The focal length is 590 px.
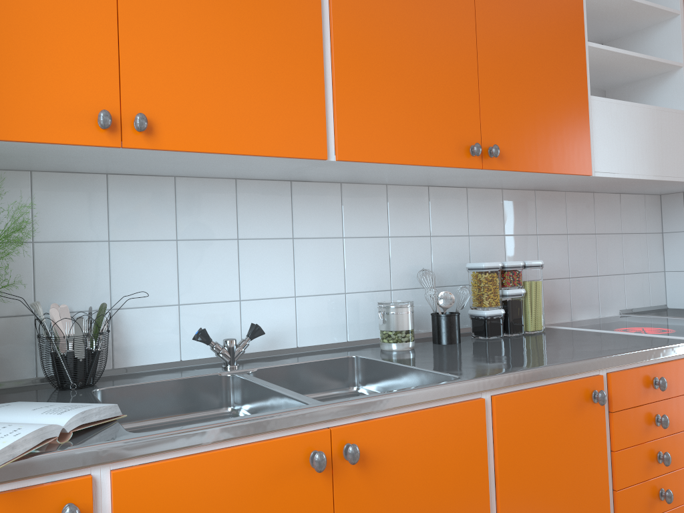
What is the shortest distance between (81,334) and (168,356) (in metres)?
0.26

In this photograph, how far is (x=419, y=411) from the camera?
4.17 ft

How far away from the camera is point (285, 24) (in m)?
1.50

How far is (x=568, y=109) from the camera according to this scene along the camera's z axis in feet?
6.64

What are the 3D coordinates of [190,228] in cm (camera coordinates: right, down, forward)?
(-39, -6, 173)

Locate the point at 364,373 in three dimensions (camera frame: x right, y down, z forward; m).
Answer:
(0.12, 0.36, 1.74)

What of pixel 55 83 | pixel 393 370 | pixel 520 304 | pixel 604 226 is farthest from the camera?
pixel 604 226

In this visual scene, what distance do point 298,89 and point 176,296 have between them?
68 cm

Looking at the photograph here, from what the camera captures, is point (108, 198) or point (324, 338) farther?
point (324, 338)

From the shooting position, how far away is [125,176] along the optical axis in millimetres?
1643

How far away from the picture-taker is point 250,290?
1810 mm

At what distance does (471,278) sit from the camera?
2060mm

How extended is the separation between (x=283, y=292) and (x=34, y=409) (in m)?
0.91

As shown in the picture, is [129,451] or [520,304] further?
[520,304]

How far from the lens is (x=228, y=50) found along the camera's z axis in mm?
1425

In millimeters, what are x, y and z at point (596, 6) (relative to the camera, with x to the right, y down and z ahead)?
(1052, -942, 2291)

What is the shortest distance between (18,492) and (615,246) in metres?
2.56

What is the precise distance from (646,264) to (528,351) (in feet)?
4.74

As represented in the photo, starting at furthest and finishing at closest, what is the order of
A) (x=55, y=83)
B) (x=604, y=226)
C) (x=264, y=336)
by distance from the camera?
(x=604, y=226), (x=264, y=336), (x=55, y=83)

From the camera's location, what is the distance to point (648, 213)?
2.82 meters

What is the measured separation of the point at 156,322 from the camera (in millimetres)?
1668

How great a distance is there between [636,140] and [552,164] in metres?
0.50
